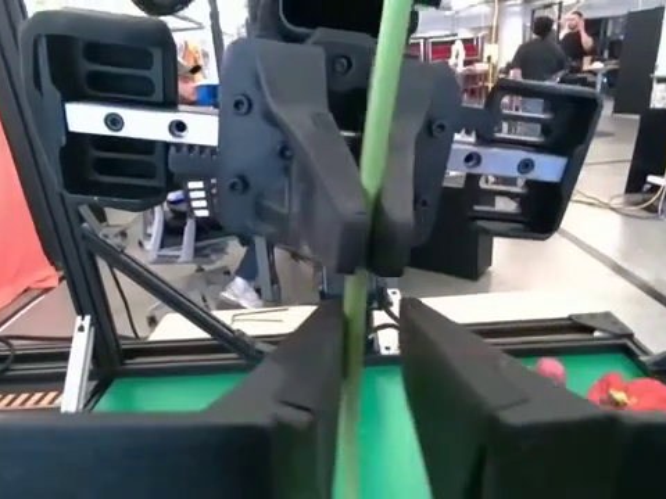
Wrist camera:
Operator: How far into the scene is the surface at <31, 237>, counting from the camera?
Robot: 2977 mm
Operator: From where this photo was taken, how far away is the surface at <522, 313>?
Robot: 710 mm
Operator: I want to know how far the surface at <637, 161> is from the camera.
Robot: 3638 mm
